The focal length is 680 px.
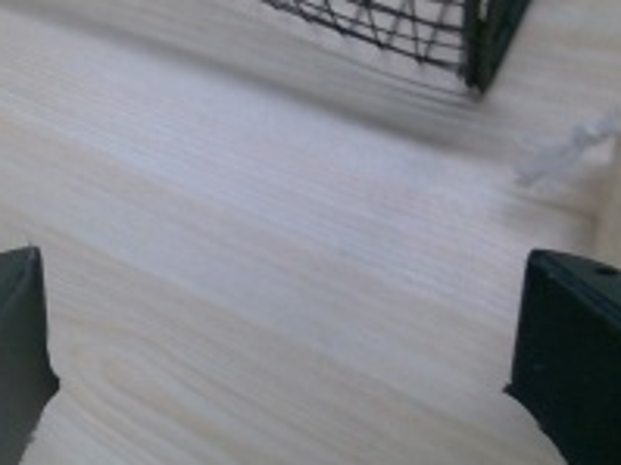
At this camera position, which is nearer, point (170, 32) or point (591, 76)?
point (591, 76)

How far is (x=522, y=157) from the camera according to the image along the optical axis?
0.21 meters

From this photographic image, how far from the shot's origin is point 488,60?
198mm

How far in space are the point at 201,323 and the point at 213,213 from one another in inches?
1.44

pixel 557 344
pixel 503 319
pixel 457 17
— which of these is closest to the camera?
pixel 557 344

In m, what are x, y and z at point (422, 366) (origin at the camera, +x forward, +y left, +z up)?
(0.202, -0.032, -0.039)

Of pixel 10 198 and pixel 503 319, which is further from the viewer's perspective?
pixel 10 198

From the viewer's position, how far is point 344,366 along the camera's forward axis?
0.676ft

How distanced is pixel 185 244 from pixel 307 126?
2.21 inches

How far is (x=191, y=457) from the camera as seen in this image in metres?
0.21

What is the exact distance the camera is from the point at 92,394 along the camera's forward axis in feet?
0.72

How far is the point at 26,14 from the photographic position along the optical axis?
0.850 ft

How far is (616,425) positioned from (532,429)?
117mm

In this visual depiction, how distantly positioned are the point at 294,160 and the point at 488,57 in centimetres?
6.5

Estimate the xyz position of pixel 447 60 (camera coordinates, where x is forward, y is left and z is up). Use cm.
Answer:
(22.0, -4.2, 5.3)

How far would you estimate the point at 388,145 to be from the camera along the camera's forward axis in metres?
0.22

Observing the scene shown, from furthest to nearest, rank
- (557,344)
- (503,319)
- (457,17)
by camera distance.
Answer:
(457,17) → (503,319) → (557,344)

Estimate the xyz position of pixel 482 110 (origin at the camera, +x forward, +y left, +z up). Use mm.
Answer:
(214, -51, 37)

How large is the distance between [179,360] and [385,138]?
0.10 meters

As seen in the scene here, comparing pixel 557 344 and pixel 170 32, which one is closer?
pixel 557 344

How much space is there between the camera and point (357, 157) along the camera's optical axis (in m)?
0.22

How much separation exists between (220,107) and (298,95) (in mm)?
27

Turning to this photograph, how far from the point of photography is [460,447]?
19.5 centimetres
